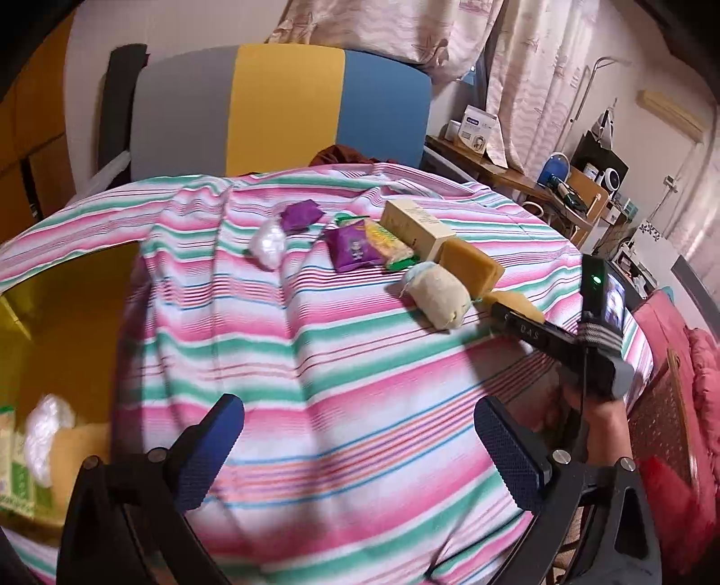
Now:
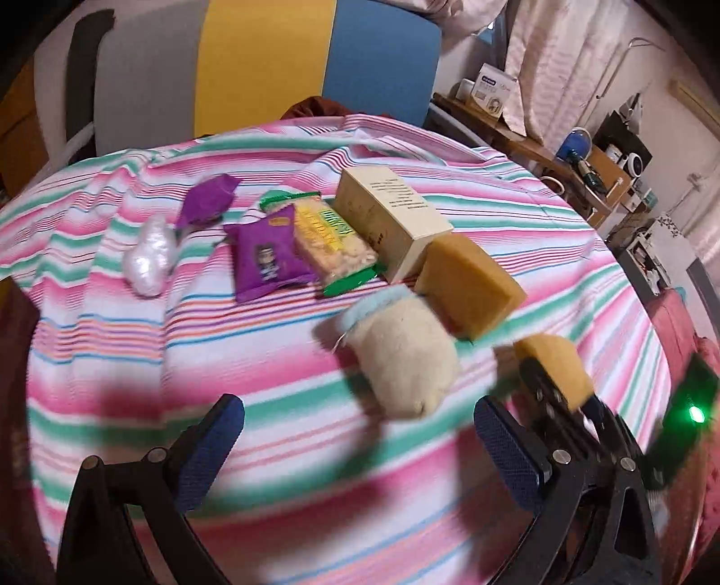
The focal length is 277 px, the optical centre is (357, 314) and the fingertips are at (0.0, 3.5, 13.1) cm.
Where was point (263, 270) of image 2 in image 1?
[354, 253]
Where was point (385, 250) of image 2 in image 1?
[418, 248]
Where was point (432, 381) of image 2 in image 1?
[458, 302]
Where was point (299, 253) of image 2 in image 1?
[371, 247]
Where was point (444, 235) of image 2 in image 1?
[452, 237]
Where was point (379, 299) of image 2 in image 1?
[423, 266]
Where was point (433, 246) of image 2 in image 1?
[446, 244]
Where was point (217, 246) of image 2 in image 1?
[316, 242]
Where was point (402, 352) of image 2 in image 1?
[442, 287]
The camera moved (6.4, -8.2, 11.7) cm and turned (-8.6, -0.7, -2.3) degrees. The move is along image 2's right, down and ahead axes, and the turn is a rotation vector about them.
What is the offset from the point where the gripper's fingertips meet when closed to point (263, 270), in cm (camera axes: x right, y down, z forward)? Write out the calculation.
In image 1: (354, 253)
Lens distortion: small
With the camera's turn undone = (354, 253) rotated by (8.6, 0.7, 2.3) degrees = (361, 208)
Disparity in x = 361 − 263 = 98 px
Pixels from centre = 361 − 357 = 4 px
Depth = (focal length × move right − pixels from centre × move ahead) ÷ disparity = (277 × 6.4 − 4 × 11.7) ÷ 98 = (1772.8 − 46.8) ÷ 98 = 1726 ÷ 98 = 17.6 cm
Right of the camera ≈ -6.3 cm
Down from the camera ≈ -3.0 cm
Offset = (right, down, depth) − fingertips = (-6.3, -3.0, 17.6) − (0.0, 3.5, 13.1) = (-6.3, -6.5, 4.5) cm
If I closed now, would that point be between the fingertips? no
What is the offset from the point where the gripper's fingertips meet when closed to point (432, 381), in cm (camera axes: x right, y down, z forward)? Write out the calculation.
In image 1: (458, 302)
Lens distortion: small
With the camera's turn undone = (458, 302) rotated by (8.6, 0.7, 2.3) degrees = (465, 264)
Disparity in y = 264 − 381 = -117 px
Pixels from centre = 264 − 314 = -50 px
Depth = (focal length × move down − pixels from centre × move ahead) ÷ disparity = (277 × (-8.2) − (-50) × 11.7) ÷ (-117) = (-2271.4 − (-585)) ÷ (-117) = -1686.4 ÷ (-117) = 14.4 cm
Right of the camera ≈ 4.1 cm
Down from the camera ≈ 3.6 cm
Offset = (right, down, depth) − fingertips = (4.1, 3.6, 14.4) − (0.0, 3.5, 13.1) = (4.1, 0.1, 1.3) cm
If I closed now, would that point be between the fingertips? maybe
